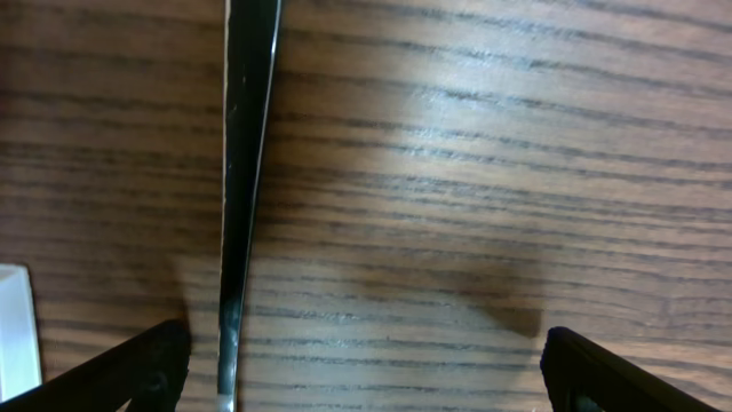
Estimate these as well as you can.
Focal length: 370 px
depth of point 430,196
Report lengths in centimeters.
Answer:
Depth: 8.9 centimeters.
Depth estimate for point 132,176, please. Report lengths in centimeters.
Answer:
I'd estimate 8.4 centimeters.
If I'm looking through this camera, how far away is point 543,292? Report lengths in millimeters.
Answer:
Looks like 98 millimeters.
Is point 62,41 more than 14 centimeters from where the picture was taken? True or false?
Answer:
False
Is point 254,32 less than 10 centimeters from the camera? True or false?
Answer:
True
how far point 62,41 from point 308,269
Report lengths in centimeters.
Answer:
roughly 7.1 centimeters
